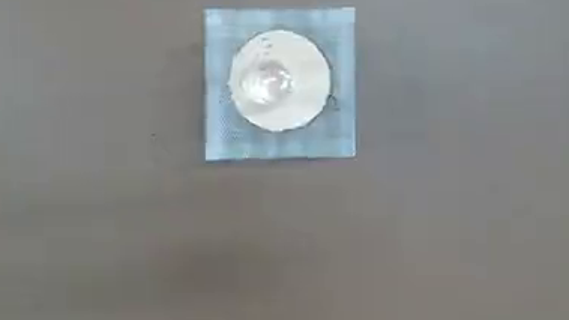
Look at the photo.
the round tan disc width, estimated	8 centimeters
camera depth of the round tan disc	48 centimeters
